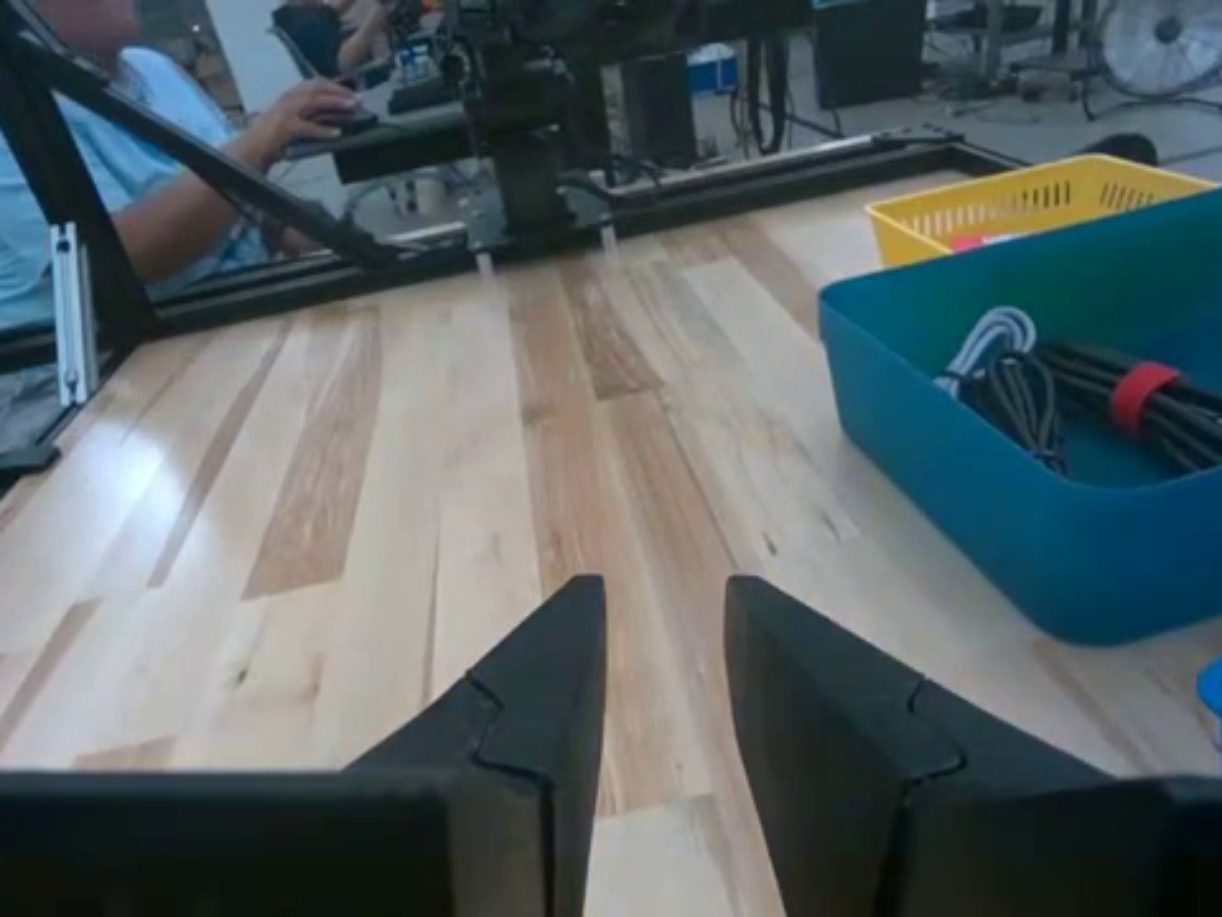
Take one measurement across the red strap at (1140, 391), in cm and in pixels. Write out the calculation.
True size ~ 2.8 cm
Edge pixels: (1118, 424), (1158, 365)
Size in the image = sqrt((1158 - 1118)**2 + (424 - 365)**2) = 71 px
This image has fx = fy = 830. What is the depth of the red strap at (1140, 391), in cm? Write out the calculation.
Depth = focal length * true size / size in the image = 830 * 2.8 / 71 = 32.7 cm
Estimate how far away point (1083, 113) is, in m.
3.736
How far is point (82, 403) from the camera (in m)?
0.609
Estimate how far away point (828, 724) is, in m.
0.072
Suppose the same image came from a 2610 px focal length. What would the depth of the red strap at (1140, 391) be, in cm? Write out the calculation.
Depth = focal length * true size / size in the image = 2610 * 2.8 / 71 = 102.9 cm
